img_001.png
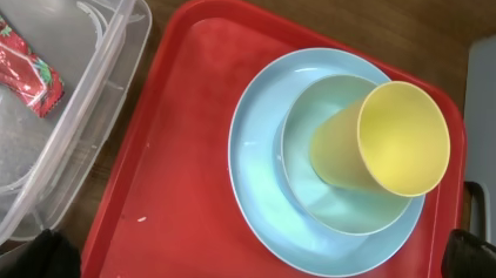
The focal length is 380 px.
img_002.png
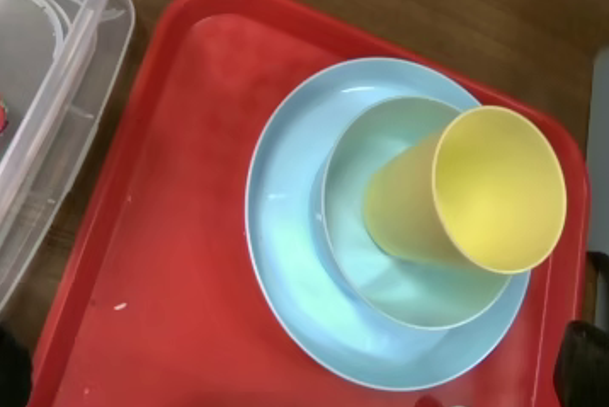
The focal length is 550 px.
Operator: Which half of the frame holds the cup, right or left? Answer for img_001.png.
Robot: Right
